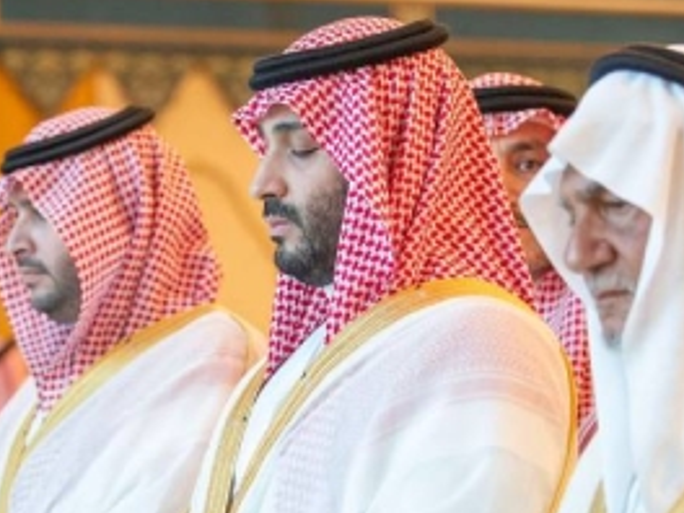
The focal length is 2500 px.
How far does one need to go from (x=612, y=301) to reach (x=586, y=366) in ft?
3.26

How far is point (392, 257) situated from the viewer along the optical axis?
130 inches

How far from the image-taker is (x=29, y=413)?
423cm

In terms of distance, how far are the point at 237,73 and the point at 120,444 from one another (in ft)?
22.0

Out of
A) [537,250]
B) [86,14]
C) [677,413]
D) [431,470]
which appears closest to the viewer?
[677,413]

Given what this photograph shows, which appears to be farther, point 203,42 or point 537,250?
point 203,42

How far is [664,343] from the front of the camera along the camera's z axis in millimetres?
2600

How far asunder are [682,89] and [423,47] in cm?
83

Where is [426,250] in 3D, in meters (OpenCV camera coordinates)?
(0.11, -0.01, 3.36)

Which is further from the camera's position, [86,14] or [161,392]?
[86,14]

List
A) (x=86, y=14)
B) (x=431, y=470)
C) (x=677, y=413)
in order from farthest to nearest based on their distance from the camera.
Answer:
(x=86, y=14) → (x=431, y=470) → (x=677, y=413)

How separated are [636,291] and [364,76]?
2.74ft

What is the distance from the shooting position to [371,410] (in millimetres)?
3210

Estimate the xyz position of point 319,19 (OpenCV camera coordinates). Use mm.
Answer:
(-94, -997, 10556)

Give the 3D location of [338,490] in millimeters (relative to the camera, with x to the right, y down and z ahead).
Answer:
(-5, 301, 3199)

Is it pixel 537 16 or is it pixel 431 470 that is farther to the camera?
pixel 537 16

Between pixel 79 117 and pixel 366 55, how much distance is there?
3.31ft

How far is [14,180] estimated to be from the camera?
4.25 m

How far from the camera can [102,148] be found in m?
4.18

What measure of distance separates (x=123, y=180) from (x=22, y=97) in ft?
20.7

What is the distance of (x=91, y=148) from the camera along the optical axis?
13.7 feet

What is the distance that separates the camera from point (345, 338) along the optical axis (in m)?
3.31

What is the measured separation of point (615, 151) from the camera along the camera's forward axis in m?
2.66
